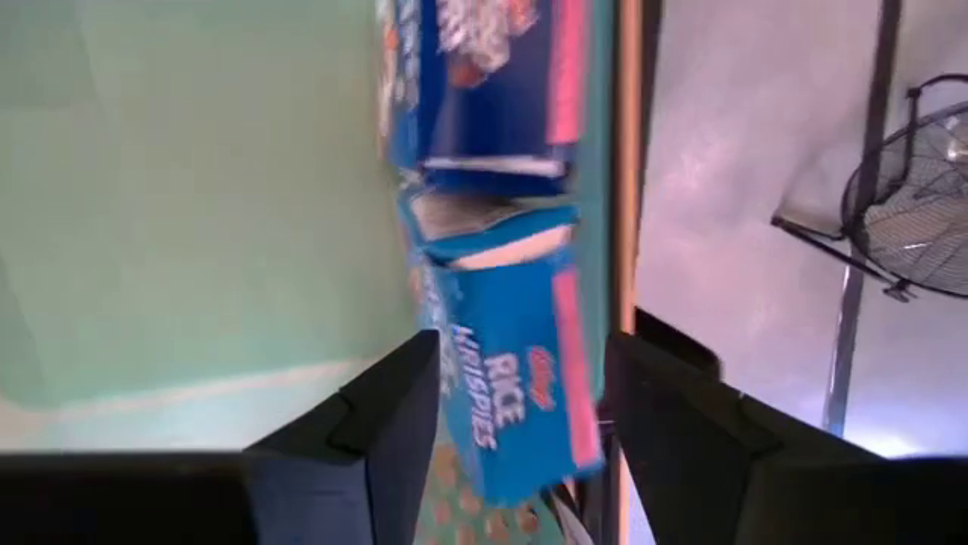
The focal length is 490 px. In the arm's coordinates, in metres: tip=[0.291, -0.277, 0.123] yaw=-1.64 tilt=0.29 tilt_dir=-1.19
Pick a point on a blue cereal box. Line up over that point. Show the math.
Blue cereal box: pixel (499, 364)
Spot straight below the gripper: (511, 332)
Gap right in the image ≈ -0.002 m
Gap up in the image ≈ -0.009 m
Image right, in the arm's axes = (cos(yaw), sin(yaw)) = (cos(-1.64), sin(-1.64)) = (-0.069, -0.998)
Image up, in the arm's axes = (-sin(yaw), cos(yaw)) = (0.998, -0.069)
Move = gap right · image right + gap up · image up = -0.002 · (-0.069, -0.998) + (-0.009) · (0.998, -0.069) = (-0.009, 0.003) m
New position = tip + move = (0.291, -0.277) + (-0.009, 0.003) = (0.282, -0.274) m
Distance to move = √((-0.009)² + 0.003²) = 0.009 m
Lined up to begin with (within 0.02 m)? 0.009 < 0.02, so yes
